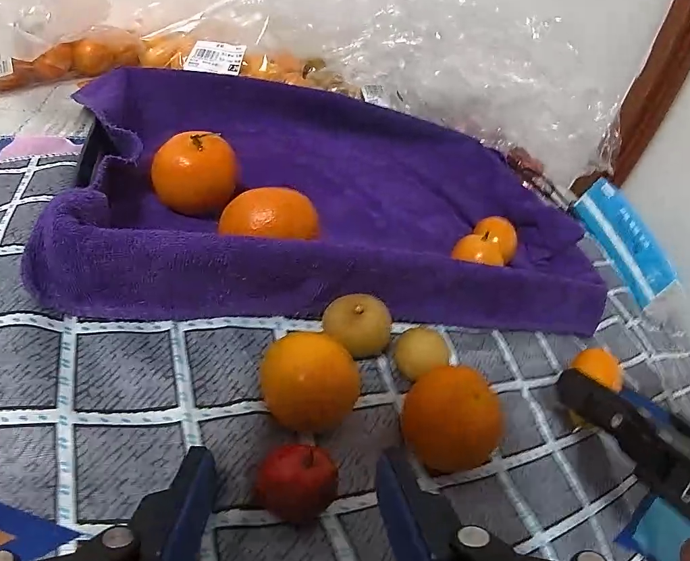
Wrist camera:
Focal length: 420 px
- how about pixel (111, 92), is it farther than 3 in from the camera
(yes/no)
= Yes
- What's the distance between pixel (546, 259) and pixel (426, 378) in inches? Number only.
= 8.2
- Camera distance of pixel (362, 518) in inches? Number only.
= 4.7
- Is pixel (349, 119) further back in the scene than pixel (426, 378)? (yes/no)
= Yes
